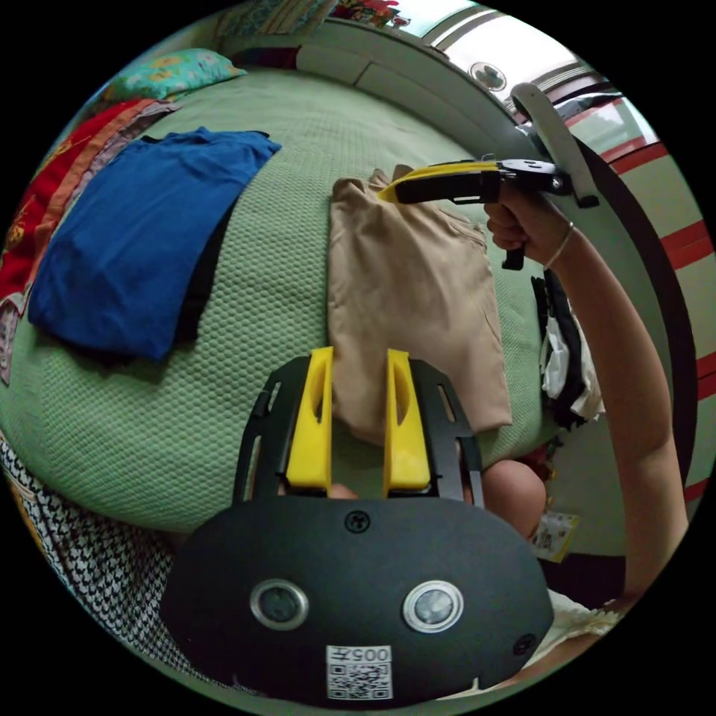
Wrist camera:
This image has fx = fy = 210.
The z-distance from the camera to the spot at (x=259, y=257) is 0.198 m.
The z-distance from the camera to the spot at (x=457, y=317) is 0.298 m.
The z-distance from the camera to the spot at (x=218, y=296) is 0.177 m.
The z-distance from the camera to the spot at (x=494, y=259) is 0.449 m.
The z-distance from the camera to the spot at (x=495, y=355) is 0.333 m.
